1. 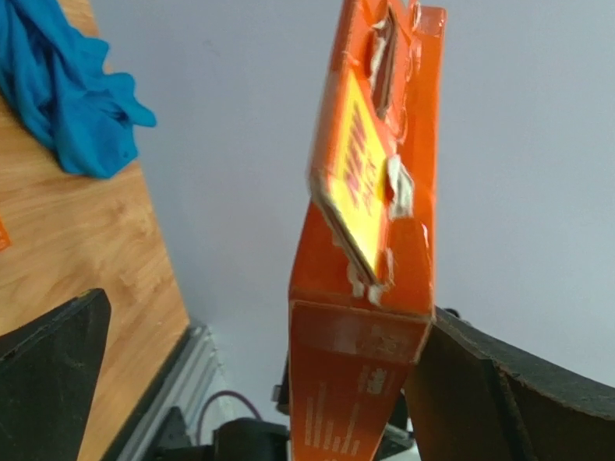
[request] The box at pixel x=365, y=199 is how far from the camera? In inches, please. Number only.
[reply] 3.4
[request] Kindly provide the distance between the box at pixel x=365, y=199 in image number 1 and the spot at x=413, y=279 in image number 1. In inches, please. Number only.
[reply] 0.7
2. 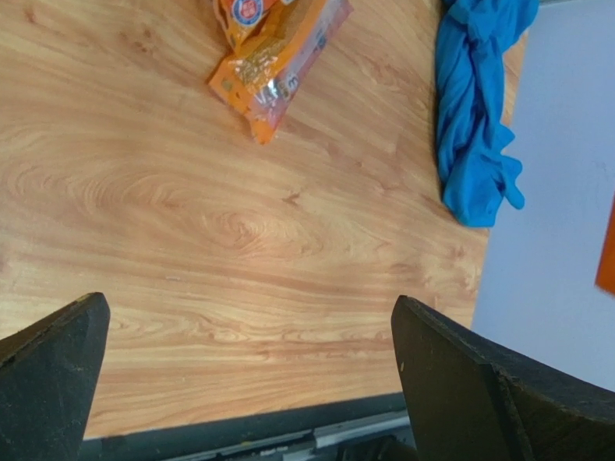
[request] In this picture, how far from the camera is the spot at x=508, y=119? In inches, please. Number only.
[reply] 34.4
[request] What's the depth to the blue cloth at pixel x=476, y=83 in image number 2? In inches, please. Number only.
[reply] 25.4
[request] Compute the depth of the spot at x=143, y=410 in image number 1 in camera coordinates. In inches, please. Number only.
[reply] 21.8
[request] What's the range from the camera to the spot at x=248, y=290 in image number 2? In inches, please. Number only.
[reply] 17.3
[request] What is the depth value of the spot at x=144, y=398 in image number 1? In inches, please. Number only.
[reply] 22.3
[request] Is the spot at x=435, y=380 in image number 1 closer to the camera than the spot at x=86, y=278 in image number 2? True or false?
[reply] True
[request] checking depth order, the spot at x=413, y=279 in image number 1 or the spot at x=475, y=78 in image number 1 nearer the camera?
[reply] spot at x=413, y=279 in image number 1
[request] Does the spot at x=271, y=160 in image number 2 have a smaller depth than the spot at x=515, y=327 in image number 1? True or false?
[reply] True
